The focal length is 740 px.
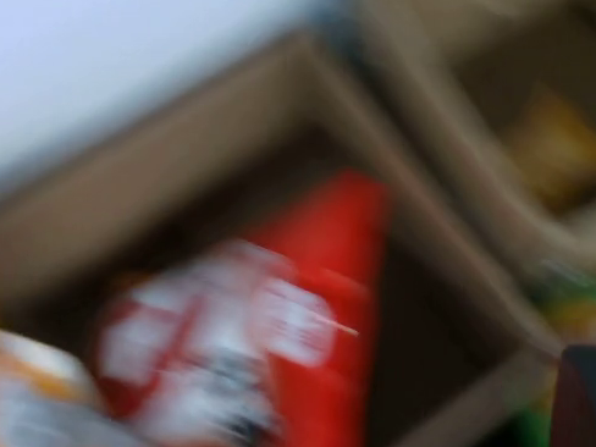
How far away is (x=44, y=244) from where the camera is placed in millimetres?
400

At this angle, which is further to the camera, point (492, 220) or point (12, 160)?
point (12, 160)

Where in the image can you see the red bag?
[266,338]

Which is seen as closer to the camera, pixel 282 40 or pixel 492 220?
pixel 492 220

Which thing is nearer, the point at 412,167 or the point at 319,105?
the point at 412,167

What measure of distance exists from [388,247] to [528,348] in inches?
4.96

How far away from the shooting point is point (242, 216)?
45.8 cm

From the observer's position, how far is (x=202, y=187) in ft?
1.488

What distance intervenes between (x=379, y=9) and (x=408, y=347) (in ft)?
0.665

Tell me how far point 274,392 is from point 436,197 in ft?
0.385

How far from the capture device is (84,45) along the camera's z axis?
0.334 metres

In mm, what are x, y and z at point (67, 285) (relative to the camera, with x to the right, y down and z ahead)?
(-135, 36, 440)

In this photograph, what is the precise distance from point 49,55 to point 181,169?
11.4 cm

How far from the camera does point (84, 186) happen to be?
380mm

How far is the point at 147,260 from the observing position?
455 millimetres

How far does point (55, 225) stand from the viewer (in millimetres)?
392

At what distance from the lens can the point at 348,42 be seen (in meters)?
0.424

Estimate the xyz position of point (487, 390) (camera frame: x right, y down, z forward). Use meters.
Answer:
(0.088, 0.077, 0.340)
